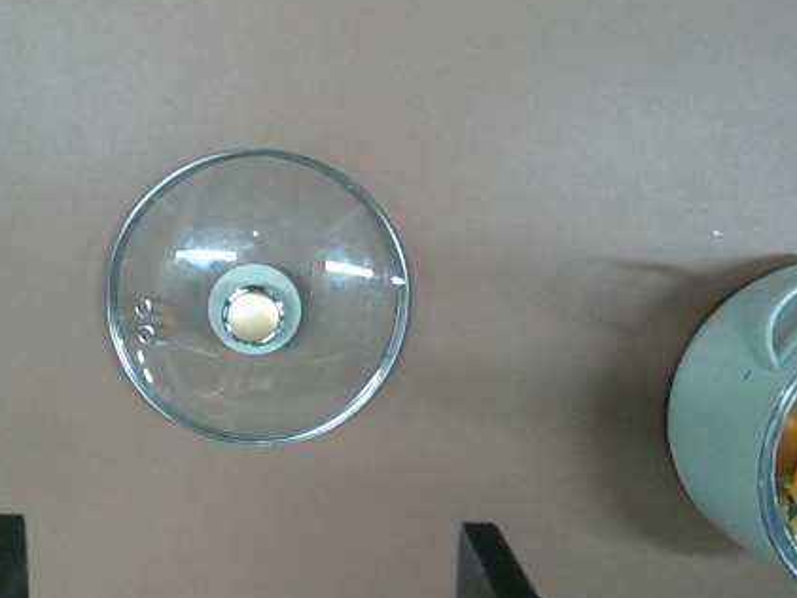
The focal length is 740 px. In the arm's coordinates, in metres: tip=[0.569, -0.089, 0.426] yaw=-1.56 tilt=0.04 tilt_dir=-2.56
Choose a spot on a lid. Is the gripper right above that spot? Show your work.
Lid: pixel (260, 284)
Going straight down, the gripper lands at: (266, 310)
Error right in the image ≈ -0.004 m
Error up in the image ≈ 0.017 m
Image right, in the arm's axes = (cos(yaw), sin(yaw)) = (cos(-1.56), sin(-1.56)) = (0.011, -1.000)
Image up, in the arm's axes = (-sin(yaw), cos(yaw)) = (1.000, 0.011)
Move = error right × image right + error up × image up = -0.004 × (0.011, -1.000) + 0.017 × (1.000, 0.011) = (0.017, 0.004) m
Goal = tip + move = (0.569, -0.089) + (0.017, 0.004) = (0.586, -0.085) m
Distance to move = √(0.017² + 0.004²) = 0.017 m
Lined up (within 0.02 m)? 0.017 < 0.02, so yes
